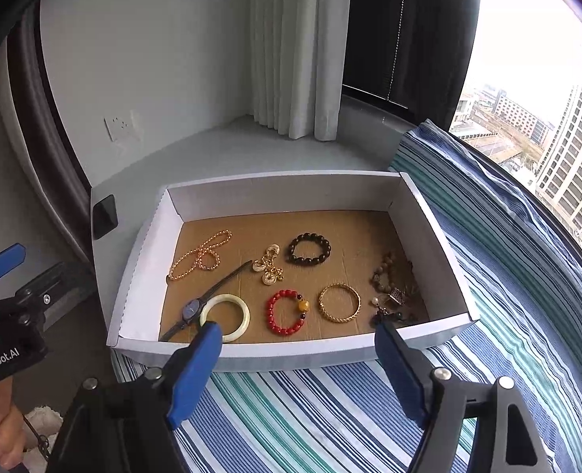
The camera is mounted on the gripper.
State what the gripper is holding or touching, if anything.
The gripper isn't visibly holding anything; its open jaws are at the near side of the box.
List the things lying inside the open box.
Watch, beaded necklace, several bracelets, pale bangle, gold-toned jewellery, dark tangled jewellery
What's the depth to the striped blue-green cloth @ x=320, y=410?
239 millimetres
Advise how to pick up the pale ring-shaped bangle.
Grip its rim gently
